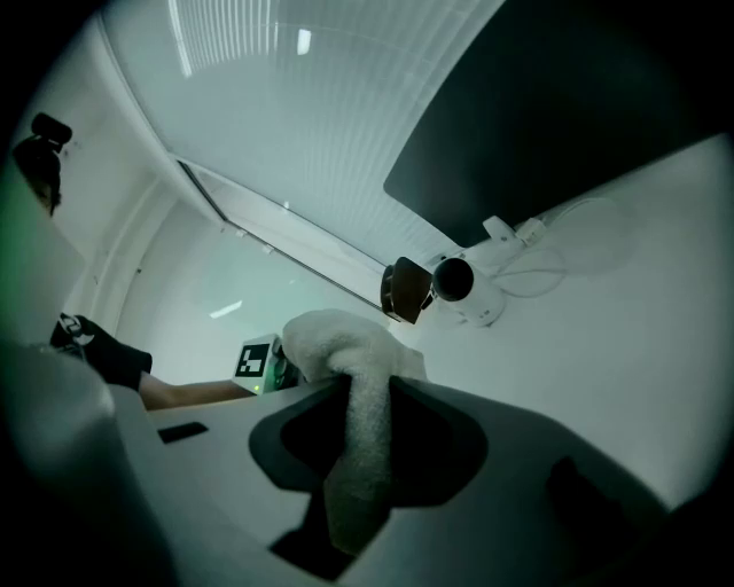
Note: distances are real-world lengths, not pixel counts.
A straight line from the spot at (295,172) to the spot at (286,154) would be 6.5cm long.
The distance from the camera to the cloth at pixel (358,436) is 8.2cm.
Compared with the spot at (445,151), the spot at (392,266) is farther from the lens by 34.5cm.
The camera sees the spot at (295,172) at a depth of 43.3cm.
